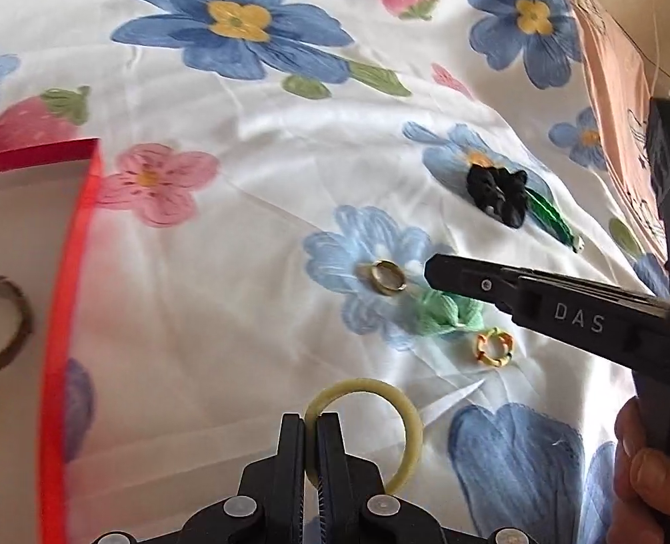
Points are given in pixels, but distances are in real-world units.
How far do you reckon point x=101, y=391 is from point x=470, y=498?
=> 16.6 centimeters
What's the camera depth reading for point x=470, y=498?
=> 15.3 centimeters
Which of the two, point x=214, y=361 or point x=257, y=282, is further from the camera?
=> Point x=257, y=282
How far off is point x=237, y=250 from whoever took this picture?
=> 22.2 centimeters
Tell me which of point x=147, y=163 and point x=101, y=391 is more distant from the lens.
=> Point x=147, y=163
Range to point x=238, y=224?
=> 23.5 centimeters
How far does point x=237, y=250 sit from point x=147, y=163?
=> 9.6 centimeters
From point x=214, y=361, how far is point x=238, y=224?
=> 9.0 centimeters
